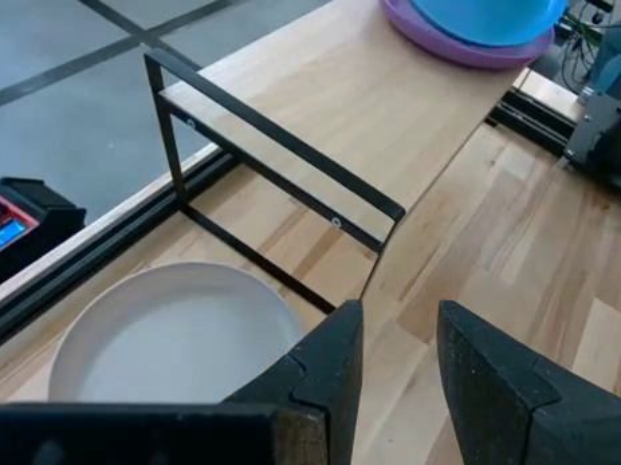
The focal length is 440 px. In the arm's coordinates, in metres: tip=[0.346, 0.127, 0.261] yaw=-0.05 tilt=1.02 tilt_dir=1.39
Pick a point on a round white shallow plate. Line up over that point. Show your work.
Round white shallow plate: pixel (189, 327)
Spot straight below the gripper: below the picture
Offset right in the picture ≈ -0.108 m
Offset up in the picture ≈ 0.119 m
Picture right, in the arm's axes = (cos(yaw), sin(yaw)) = (cos(-0.05), sin(-0.05)) = (0.999, -0.050)
Picture up, in the arm's axes = (-sin(yaw), cos(yaw)) = (0.050, 0.999)
Move = offset right × picture right + offset up × picture up = -0.108 × (0.999, -0.050) + 0.119 × (0.050, 0.999) = (-0.102, 0.124) m
Goal = tip + move = (0.346, 0.127) + (-0.102, 0.124) = (0.244, 0.251) m
Distance to move = √((-0.102)² + 0.124²) = 0.161 m
Lined up already (within 0.02 m)? 0.161 ≥ 0.02, so no
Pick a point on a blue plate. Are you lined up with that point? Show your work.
Blue plate: pixel (487, 22)
Spot straight below the gripper: below the picture
Offset right in the picture ≈ 0.124 m
Offset up in the picture ≈ 0.373 m
Picture right, in the arm's axes = (cos(yaw), sin(yaw)) = (cos(-0.05), sin(-0.05)) = (0.999, -0.050)
Picture up, in the arm's axes = (-sin(yaw), cos(yaw)) = (0.050, 0.999)
Move = offset right × picture right + offset up × picture up = 0.124 × (0.999, -0.050) + 0.373 × (0.050, 0.999) = (0.143, 0.366) m
Goal = tip + move = (0.346, 0.127) + (0.143, 0.366) = (0.489, 0.493) m
Distance to move = √(0.143² + 0.366²) = 0.393 m
Lined up (within 0.02 m)? 0.393 ≥ 0.02, so no
